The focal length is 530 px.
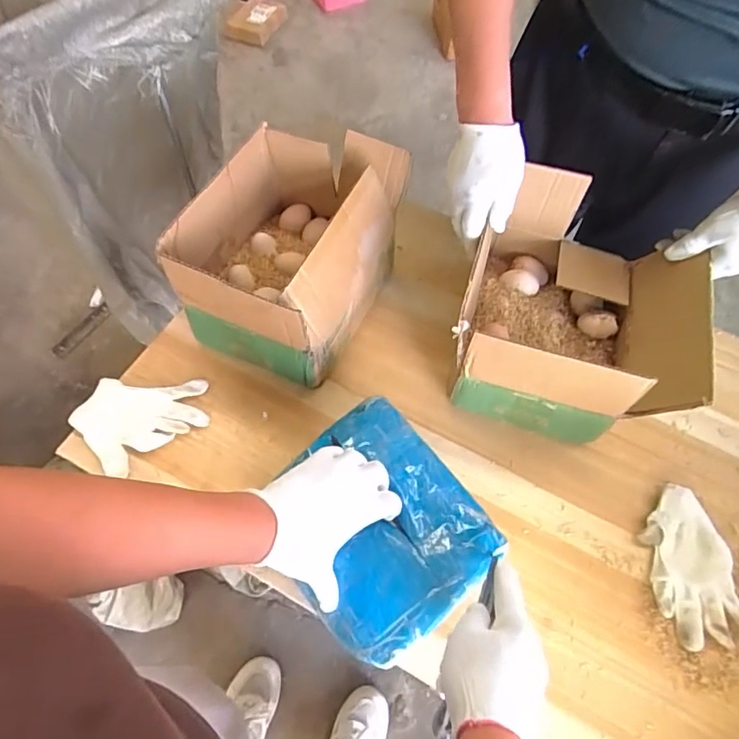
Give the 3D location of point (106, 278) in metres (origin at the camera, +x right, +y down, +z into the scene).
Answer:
(-0.497, -0.172, 1.001)

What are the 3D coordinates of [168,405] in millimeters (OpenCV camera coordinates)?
(-251, 45, 661)

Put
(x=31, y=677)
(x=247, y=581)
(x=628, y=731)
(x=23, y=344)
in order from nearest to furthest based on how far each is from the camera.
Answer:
1. (x=31, y=677)
2. (x=628, y=731)
3. (x=247, y=581)
4. (x=23, y=344)

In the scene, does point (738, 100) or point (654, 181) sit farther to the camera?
point (654, 181)

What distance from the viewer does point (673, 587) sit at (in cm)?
58.8

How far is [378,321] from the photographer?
29.82 inches

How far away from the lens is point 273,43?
7.172ft

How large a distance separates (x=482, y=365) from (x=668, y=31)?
411 millimetres

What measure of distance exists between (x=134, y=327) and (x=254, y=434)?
626 millimetres

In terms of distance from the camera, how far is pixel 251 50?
7.219 ft

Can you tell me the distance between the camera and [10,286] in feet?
5.45

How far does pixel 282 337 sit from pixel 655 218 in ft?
1.98

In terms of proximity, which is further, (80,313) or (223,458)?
(80,313)

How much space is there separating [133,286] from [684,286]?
0.97m

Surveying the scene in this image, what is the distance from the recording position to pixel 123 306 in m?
1.06

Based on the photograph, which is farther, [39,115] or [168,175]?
[168,175]

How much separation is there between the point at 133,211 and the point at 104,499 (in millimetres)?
959

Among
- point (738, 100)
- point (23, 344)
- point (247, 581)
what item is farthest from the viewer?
point (23, 344)

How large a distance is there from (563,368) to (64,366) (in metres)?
1.42

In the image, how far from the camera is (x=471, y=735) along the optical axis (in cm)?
33.6

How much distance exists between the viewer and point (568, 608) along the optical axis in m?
0.58

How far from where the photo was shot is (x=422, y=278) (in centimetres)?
79.7

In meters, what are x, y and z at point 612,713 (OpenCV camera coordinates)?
(0.242, 0.343, 0.540)
